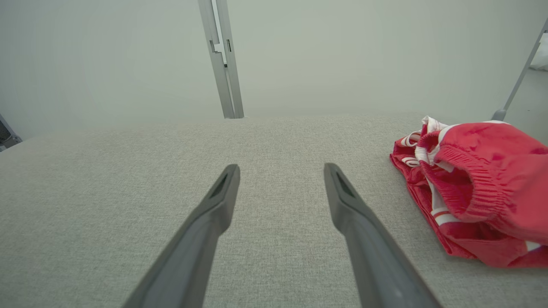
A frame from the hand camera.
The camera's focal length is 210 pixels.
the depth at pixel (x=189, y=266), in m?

0.060 m

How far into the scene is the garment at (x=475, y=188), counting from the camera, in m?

0.139 m

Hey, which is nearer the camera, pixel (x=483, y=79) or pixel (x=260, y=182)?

pixel (x=260, y=182)

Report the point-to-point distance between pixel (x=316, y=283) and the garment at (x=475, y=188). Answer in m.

0.140 m

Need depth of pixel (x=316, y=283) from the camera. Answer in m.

0.178 m

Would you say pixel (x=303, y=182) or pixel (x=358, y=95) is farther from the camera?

pixel (x=358, y=95)

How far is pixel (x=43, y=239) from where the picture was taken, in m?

0.225 m

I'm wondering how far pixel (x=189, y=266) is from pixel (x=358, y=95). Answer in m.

0.772 m

